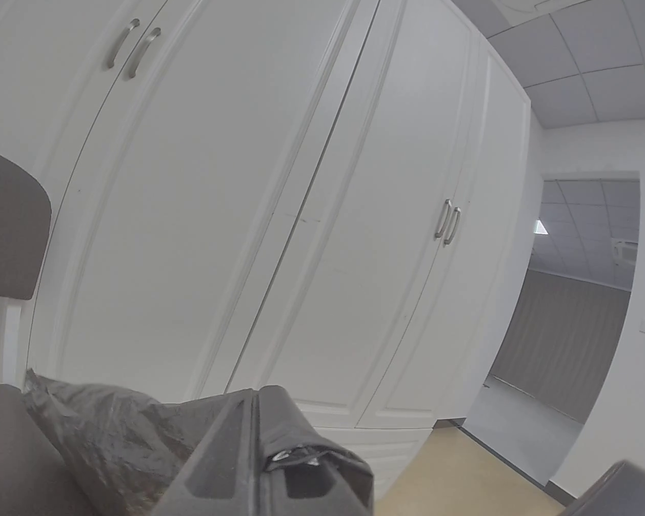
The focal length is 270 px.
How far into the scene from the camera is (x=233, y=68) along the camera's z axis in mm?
395

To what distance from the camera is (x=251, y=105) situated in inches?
16.60

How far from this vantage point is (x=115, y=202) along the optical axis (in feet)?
1.106

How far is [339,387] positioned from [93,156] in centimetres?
70.4

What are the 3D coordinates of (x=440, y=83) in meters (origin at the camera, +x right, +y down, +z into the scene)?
(0.338, -0.460, 0.634)

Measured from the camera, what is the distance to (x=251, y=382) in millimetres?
502

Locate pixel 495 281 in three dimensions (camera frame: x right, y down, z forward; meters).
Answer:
(0.608, 0.077, 0.879)

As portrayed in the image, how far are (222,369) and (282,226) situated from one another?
0.302 meters

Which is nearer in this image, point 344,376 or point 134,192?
point 134,192

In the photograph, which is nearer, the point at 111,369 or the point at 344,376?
the point at 111,369

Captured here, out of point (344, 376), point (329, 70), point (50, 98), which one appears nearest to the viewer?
point (50, 98)

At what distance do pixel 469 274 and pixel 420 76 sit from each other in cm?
56.5

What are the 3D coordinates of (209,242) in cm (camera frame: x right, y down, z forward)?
(-19.0, -2.7, 42.4)

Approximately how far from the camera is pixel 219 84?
0.389m

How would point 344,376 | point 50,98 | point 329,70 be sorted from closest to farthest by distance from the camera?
point 50,98, point 329,70, point 344,376

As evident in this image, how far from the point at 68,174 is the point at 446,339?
100.7 centimetres

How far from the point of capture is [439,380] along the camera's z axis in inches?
32.29

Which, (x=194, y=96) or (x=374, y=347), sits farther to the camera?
(x=374, y=347)

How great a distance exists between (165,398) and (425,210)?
71.8 centimetres

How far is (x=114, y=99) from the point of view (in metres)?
0.307

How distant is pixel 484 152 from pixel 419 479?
1.552 metres

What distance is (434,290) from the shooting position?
0.716 metres

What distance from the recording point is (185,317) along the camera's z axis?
42.0 centimetres
